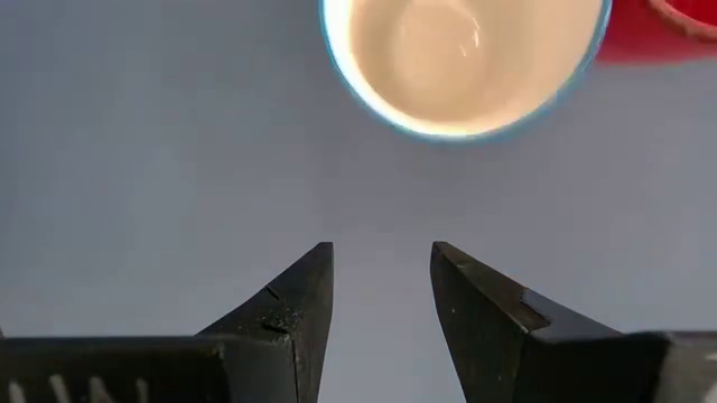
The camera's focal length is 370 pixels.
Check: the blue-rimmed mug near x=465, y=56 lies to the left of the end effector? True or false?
false
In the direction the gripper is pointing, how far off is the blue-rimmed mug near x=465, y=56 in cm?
The blue-rimmed mug near x=465, y=56 is 12.1 cm ahead.
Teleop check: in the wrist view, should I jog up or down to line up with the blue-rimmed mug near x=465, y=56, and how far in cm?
The blue-rimmed mug near x=465, y=56 is 6.1 cm up.
